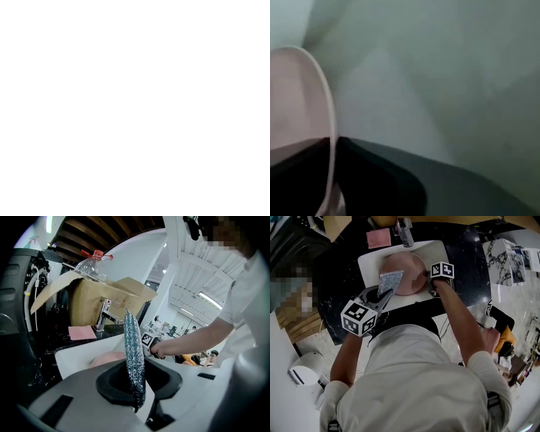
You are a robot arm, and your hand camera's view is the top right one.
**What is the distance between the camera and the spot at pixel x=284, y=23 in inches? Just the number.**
4.7

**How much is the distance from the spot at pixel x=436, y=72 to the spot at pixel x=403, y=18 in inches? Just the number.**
2.3

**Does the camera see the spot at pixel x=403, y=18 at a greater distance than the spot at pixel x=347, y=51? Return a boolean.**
False

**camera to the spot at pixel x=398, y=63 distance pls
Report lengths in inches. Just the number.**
5.5

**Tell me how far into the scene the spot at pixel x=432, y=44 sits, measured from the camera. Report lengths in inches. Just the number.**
5.1

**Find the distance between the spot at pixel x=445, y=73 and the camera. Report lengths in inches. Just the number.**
5.0

